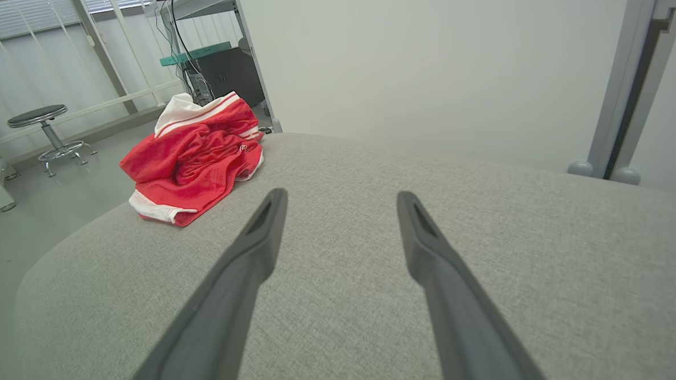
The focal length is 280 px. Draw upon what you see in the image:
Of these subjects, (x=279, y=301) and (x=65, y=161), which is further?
(x=65, y=161)

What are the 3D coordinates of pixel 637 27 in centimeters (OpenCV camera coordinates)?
(44.4, -24.0, 37.1)

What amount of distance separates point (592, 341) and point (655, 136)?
490mm

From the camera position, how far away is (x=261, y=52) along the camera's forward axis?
0.95 m

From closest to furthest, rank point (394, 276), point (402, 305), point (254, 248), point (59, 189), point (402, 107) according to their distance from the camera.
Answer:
point (254, 248), point (402, 305), point (394, 276), point (402, 107), point (59, 189)

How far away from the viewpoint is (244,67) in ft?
6.75

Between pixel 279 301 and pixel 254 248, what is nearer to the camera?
pixel 254 248

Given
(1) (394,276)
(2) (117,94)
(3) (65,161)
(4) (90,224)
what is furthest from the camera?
(2) (117,94)

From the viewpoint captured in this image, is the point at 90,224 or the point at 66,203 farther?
the point at 66,203

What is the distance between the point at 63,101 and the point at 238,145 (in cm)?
266.7

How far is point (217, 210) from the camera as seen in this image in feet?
1.16

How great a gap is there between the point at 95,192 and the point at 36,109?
1.09 metres

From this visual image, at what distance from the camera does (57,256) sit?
35.5 centimetres

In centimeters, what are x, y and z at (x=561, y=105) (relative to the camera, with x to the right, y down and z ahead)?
(40.5, -15.4, 48.2)

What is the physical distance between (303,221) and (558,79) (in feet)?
1.67

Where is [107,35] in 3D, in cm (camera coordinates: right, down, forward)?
(-185.3, -123.8, 217.9)

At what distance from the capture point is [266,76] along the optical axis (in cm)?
99.2

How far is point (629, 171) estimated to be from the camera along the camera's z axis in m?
0.46

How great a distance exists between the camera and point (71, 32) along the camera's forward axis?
2.04 meters

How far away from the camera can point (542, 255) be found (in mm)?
206

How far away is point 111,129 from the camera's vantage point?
237.5cm

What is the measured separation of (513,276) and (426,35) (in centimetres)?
54.5

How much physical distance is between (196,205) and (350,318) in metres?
0.27
